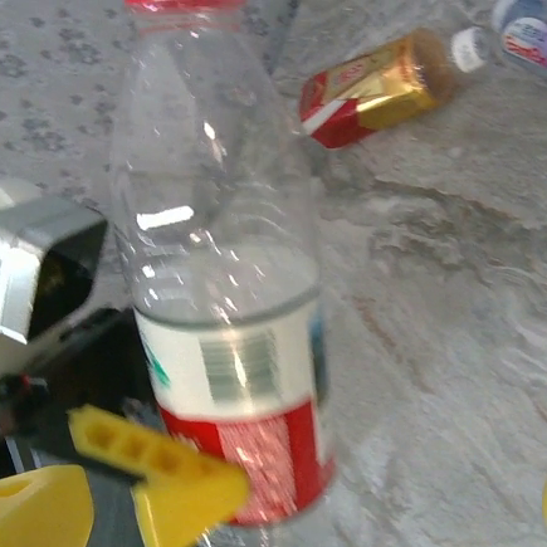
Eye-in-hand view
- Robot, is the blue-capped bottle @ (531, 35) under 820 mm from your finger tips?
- Yes.
